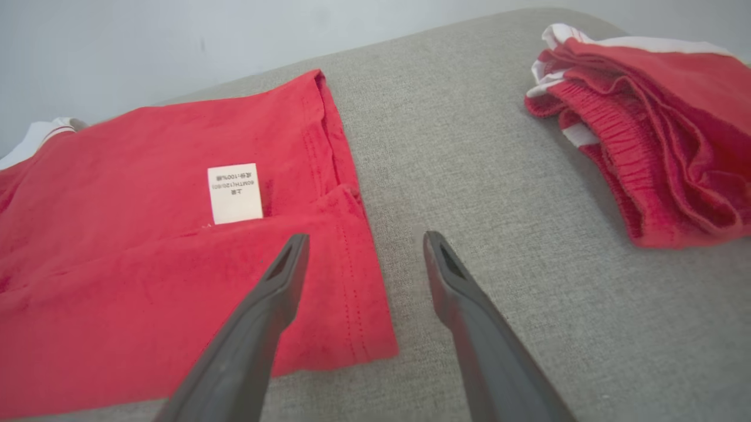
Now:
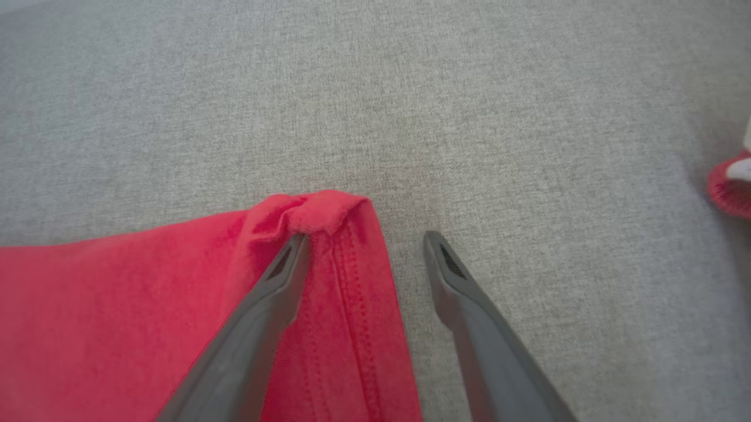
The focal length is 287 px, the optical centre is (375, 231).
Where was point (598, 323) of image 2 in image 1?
[474, 171]
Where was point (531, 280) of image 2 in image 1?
[435, 159]
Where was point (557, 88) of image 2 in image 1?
[443, 89]
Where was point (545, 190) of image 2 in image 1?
[439, 126]
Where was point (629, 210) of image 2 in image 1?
[486, 126]
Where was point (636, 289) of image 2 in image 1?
[494, 155]
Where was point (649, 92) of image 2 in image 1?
[494, 83]
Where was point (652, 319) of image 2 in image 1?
[506, 166]
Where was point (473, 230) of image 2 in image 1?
[402, 145]
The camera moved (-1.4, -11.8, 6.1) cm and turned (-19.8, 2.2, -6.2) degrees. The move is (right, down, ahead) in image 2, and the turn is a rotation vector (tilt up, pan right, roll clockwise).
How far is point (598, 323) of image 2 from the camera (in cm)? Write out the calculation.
Same point in image 1: (474, 171)
Lens distortion: small
Without the rotation = (474, 171) rotated by (19.8, -2.2, 6.2) degrees = (487, 69)
Parallax in y = 69 - 323 = -254 px
Pixels from centre = 69 - 231 = -162 px
Depth = (focal length * move down - pixels from centre * move ahead) / parallax = (287 * (-11.8) - (-162) * 6.1) / (-254) = (-3386.6 - (-988.2)) / (-254) = -2398.4 / (-254) = 9.4 cm
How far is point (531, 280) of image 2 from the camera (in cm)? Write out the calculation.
Same point in image 1: (435, 159)
Lens distortion: small
Without the rotation = (435, 159) rotated by (19.8, -2.2, 6.2) degrees = (447, 48)
Parallax in y = 48 - 280 = -232 px
Pixels from centre = 48 - 231 = -183 px
Depth = (focal length * move down - pixels from centre * move ahead) / parallax = (287 * (-11.8) - (-183) * 6.1) / (-232) = (-3386.6 - (-1116.3)) / (-232) = -2270.3 / (-232) = 9.8 cm
